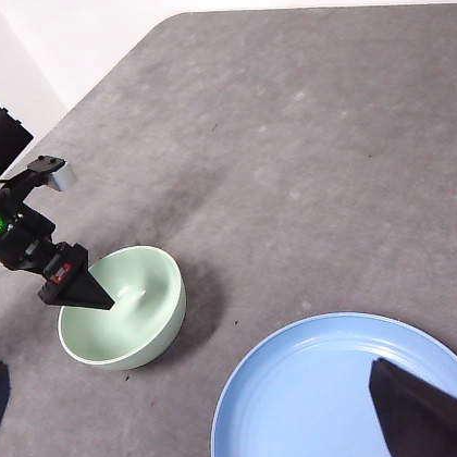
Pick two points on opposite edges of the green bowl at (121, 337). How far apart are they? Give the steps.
Physical size ≈ 13.4 cm
Edges: (89, 363), (166, 254)
Size in the image = √((166 - 89)² + (363 - 254)²) = 133 px
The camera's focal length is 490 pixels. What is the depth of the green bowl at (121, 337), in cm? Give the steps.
Depth = focal length · physical size / size in the image = 490 · 13.4 / 133 = 49.4 cm
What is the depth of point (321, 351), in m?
0.414
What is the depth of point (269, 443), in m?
0.390
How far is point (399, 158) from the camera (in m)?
0.525
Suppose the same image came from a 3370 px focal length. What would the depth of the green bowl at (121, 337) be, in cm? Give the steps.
Depth = focal length · physical size / size in the image = 3370 · 13.4 / 133 = 339.5 cm
